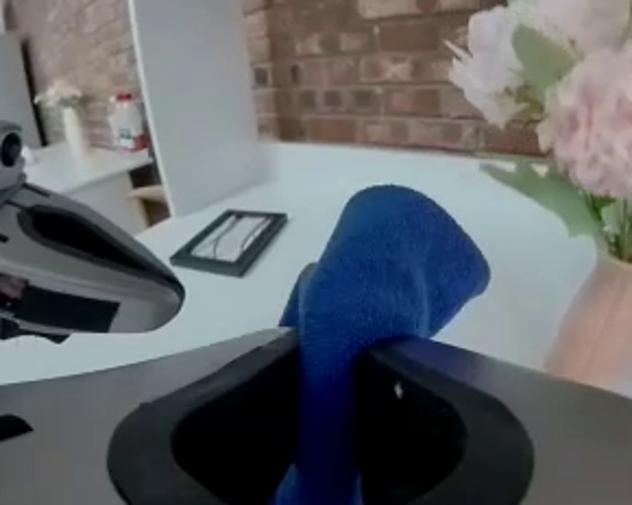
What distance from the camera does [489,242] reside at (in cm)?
40.9

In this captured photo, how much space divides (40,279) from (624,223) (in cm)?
27.2

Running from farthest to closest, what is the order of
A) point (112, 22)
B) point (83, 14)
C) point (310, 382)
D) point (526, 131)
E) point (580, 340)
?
point (83, 14)
point (112, 22)
point (526, 131)
point (580, 340)
point (310, 382)

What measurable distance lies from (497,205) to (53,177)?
1.31 m

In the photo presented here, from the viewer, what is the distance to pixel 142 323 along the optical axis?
154 mm

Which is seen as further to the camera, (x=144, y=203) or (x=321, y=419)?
(x=144, y=203)

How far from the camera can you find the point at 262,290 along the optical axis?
38.0cm

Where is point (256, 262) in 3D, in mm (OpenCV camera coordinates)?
(-77, 14, 429)

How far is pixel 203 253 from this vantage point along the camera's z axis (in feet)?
1.44

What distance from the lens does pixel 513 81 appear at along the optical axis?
0.10 metres

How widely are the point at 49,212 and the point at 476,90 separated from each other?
218 mm

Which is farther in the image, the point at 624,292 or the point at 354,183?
the point at 354,183

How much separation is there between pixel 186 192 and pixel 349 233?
0.53m

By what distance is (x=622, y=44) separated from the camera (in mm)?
65

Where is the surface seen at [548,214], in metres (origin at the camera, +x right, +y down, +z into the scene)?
(0.344, -0.041, 0.427)

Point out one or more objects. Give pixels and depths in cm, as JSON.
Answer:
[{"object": "cloth", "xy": [369, 271], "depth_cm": 10.3}]

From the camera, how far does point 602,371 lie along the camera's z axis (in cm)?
17.5

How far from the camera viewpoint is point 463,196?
0.49 meters
